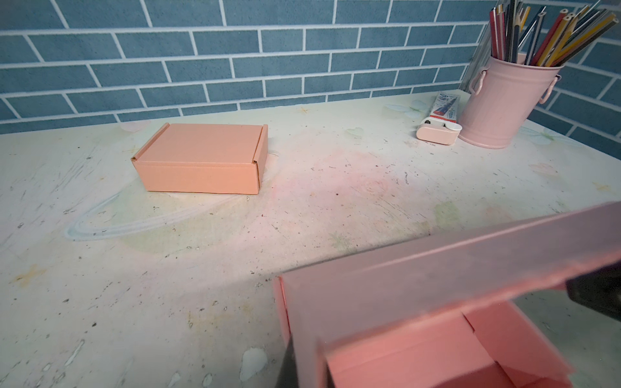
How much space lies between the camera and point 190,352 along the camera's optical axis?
6.62 inches

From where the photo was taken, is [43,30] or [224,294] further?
[43,30]

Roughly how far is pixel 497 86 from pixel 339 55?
31.2cm

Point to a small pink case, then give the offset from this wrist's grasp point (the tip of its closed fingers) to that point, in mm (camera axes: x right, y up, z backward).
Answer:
[437, 132], offset (239, 182, -290)

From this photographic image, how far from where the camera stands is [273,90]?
0.511 meters

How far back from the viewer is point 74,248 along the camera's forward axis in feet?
0.762

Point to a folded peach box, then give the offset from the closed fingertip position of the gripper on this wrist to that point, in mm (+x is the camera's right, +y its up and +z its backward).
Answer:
[201, 158], offset (-125, 113, -178)

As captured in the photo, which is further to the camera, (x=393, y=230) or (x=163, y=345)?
(x=393, y=230)

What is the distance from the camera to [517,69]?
317 mm

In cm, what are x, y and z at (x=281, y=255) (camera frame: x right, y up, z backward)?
(-2.1, -4.3, -22.8)

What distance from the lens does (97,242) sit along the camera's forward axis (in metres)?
0.238

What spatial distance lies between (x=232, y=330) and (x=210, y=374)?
0.097ft

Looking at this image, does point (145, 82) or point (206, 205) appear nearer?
point (206, 205)

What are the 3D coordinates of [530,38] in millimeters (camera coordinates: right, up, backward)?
(312, 222, -300)

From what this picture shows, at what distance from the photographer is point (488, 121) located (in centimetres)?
36.7

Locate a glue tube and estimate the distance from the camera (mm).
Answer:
(445,107), 476 mm

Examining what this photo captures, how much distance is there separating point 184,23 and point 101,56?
0.161 meters

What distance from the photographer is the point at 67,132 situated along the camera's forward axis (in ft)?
1.340

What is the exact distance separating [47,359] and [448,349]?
0.309 meters

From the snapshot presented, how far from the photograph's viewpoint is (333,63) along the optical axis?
0.509 m
